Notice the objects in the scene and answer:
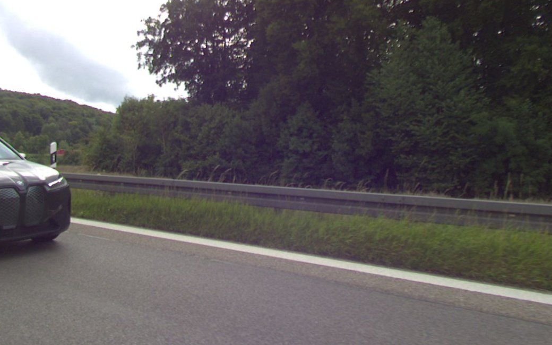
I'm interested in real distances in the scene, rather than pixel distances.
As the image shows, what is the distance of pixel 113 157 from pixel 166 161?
778 cm

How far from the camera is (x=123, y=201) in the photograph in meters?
9.29

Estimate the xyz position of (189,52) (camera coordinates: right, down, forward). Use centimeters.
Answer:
(-1161, -1571, 6950)

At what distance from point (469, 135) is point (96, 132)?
42.7m

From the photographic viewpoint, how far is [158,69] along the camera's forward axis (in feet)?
221

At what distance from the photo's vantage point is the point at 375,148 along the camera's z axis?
43.9 m

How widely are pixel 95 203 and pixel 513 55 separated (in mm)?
40353

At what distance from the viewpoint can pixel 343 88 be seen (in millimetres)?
47552

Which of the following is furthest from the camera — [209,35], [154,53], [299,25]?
[154,53]

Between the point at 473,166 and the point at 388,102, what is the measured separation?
28.2 feet

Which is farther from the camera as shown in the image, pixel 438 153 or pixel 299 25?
pixel 299 25

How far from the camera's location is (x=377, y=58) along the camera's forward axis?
4548cm

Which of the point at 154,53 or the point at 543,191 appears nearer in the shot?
the point at 543,191

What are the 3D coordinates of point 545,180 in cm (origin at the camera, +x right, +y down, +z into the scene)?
(1790, 39, 3835)

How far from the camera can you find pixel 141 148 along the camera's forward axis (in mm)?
57756

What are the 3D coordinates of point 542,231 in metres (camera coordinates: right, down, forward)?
(2.75, 0.58, 6.02)

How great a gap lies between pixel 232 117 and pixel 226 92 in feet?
37.0

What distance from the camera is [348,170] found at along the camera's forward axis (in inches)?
1777

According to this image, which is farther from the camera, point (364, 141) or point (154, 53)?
point (154, 53)

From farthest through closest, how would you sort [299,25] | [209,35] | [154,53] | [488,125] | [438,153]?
[154,53] → [209,35] → [299,25] → [438,153] → [488,125]

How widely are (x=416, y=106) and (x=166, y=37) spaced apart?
35.7 meters

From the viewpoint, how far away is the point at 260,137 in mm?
52556

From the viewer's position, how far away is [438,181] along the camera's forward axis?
1689 inches
